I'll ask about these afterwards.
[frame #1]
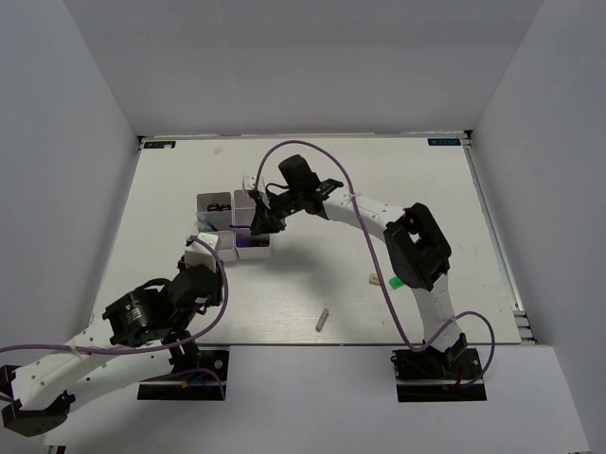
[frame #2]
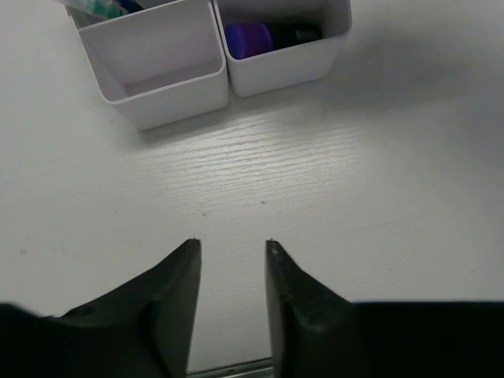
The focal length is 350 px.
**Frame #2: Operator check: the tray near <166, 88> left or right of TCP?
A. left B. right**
A

